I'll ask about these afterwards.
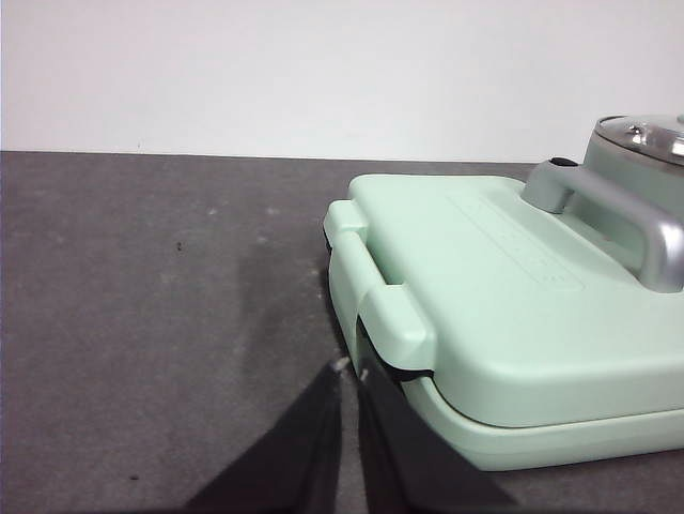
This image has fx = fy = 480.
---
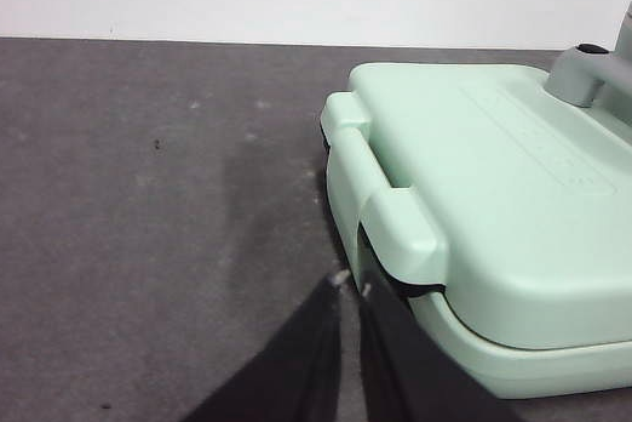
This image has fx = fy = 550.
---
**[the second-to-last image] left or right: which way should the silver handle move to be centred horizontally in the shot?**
Left.

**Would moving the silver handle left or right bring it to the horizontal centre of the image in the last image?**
Left.

